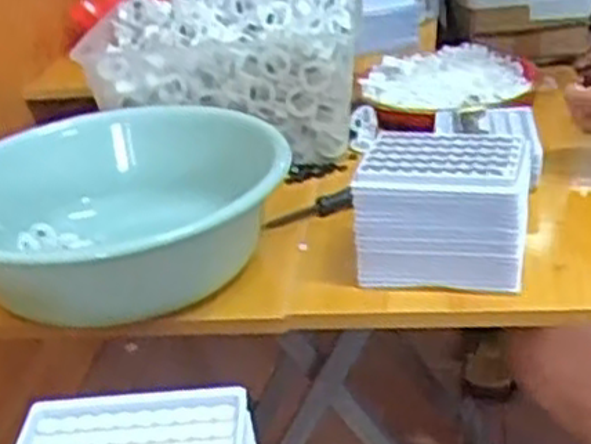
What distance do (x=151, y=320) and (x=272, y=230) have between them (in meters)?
0.166

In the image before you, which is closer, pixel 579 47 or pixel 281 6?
pixel 281 6

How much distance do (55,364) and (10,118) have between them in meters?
0.326

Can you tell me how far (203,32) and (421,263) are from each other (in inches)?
13.21

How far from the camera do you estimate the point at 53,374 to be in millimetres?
1225

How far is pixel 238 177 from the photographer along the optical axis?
814 mm

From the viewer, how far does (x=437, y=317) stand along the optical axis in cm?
72.4

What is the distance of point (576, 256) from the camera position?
0.898 meters

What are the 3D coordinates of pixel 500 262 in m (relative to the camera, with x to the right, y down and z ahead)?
(0.158, 0.031, 0.721)

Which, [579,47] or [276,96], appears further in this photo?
[579,47]

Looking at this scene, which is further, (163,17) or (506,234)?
(163,17)

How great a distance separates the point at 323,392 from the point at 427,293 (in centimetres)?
28.6

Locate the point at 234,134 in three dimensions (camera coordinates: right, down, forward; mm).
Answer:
(-52, -74, 805)

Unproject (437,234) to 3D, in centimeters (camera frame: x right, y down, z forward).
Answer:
(10.8, 1.0, 72.0)

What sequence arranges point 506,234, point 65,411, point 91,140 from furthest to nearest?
point 91,140, point 506,234, point 65,411

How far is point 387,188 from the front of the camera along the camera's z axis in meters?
0.706

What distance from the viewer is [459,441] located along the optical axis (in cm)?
130.2

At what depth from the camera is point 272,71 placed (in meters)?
0.890

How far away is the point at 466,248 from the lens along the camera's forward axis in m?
0.721

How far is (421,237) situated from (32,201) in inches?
13.17

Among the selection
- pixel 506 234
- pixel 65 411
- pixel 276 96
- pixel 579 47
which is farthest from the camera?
pixel 579 47

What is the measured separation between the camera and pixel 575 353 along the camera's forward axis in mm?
815

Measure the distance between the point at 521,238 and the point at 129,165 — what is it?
1.142ft
